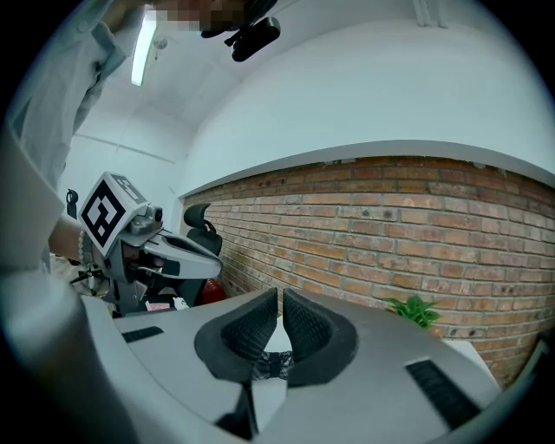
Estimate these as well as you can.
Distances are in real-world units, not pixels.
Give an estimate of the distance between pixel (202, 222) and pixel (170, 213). approximately 2441 millimetres
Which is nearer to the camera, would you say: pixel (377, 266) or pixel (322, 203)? pixel (377, 266)
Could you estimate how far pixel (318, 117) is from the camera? approximately 504 millimetres
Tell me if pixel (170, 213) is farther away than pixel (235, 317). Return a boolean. true
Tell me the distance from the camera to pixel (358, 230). approximately 488 millimetres
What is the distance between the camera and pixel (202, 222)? approximately 712 millimetres
